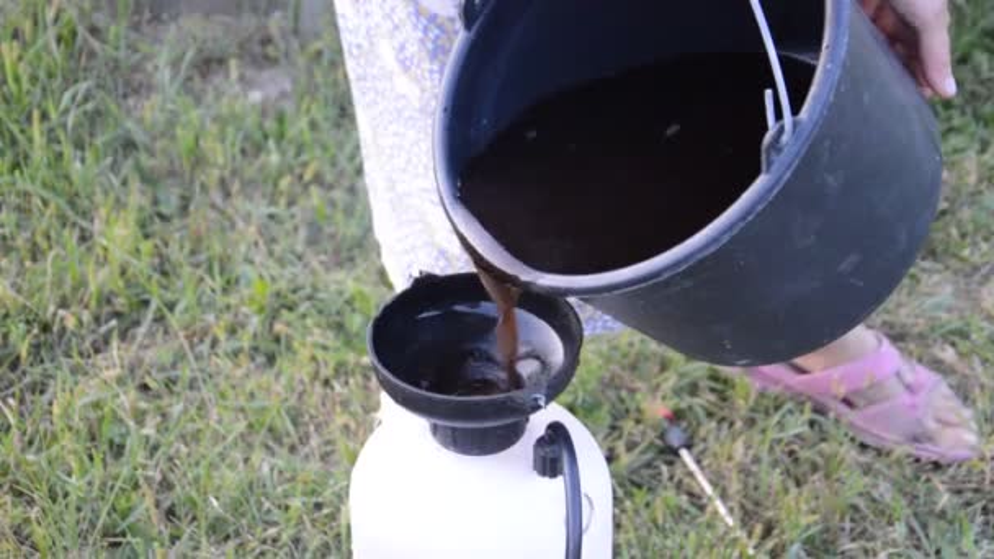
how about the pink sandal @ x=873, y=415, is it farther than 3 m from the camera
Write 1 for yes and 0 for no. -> 0
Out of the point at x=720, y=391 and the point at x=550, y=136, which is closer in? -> point at x=550, y=136
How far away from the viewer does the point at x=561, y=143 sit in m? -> 1.31
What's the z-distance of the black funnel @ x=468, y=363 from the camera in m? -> 1.40
